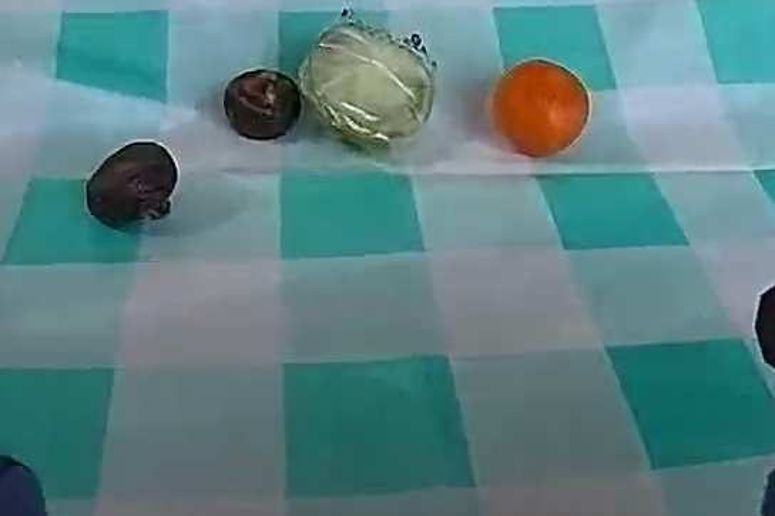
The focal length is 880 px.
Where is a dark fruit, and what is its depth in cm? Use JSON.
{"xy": [131, 183], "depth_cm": 33.6}
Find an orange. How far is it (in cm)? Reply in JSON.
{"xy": [539, 104], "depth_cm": 39.2}
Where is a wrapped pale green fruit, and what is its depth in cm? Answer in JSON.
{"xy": [368, 89], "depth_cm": 38.9}
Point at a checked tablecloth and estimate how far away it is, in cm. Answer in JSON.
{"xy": [411, 421], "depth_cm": 27.7}
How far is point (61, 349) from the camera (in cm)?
29.0
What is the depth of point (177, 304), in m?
0.31
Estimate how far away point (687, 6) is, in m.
0.46
